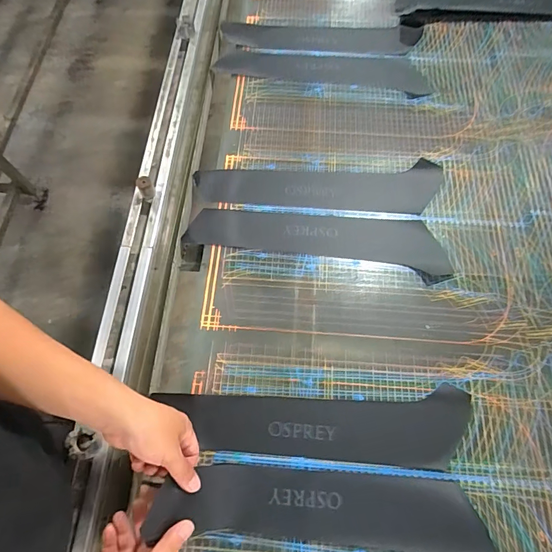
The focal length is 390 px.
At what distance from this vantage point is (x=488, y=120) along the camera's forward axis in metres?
0.782

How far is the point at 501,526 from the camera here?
0.487 metres

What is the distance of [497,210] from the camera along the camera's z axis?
68.1 cm

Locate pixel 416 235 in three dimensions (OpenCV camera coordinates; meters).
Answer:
(0.239, -0.068, 0.659)

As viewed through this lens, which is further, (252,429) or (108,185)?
(108,185)

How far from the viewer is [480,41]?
2.939 ft

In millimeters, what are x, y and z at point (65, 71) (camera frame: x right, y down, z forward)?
(-996, -970, 1829)

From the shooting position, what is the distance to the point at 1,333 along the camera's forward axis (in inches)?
13.36

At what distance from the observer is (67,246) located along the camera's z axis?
1481mm

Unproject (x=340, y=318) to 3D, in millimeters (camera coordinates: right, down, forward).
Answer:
(101, 66, 600)

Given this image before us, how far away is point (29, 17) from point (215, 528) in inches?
96.62

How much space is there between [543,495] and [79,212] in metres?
1.615

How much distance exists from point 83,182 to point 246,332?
1295mm

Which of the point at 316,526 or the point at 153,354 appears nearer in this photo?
the point at 316,526

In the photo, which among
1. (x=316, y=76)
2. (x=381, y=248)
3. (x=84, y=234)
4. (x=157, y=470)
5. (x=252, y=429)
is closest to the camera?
(x=157, y=470)

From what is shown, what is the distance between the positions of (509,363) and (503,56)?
2.358ft

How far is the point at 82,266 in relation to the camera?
4.739 feet

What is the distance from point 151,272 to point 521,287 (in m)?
0.595

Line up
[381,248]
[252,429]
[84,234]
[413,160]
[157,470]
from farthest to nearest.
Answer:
[84,234]
[413,160]
[381,248]
[252,429]
[157,470]

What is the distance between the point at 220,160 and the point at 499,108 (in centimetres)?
58.6

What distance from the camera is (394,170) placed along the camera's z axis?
0.716 metres

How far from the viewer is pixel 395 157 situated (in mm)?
729

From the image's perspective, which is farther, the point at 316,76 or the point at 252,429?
the point at 316,76
